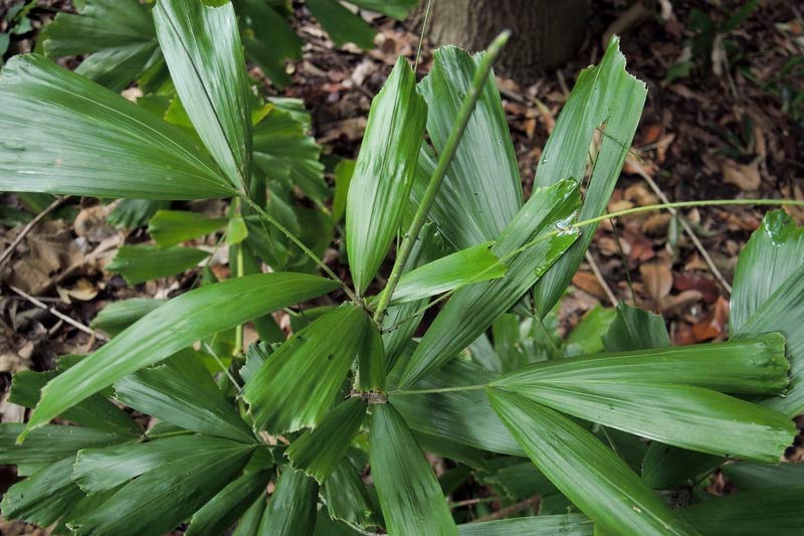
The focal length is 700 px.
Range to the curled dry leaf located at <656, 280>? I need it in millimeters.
914 millimeters
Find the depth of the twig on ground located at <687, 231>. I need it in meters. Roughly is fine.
0.94 meters
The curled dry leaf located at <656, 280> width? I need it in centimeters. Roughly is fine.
4 centimeters
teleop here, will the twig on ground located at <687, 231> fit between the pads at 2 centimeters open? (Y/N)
Y
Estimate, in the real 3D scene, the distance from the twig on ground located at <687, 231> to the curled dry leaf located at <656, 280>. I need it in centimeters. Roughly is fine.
9 centimeters
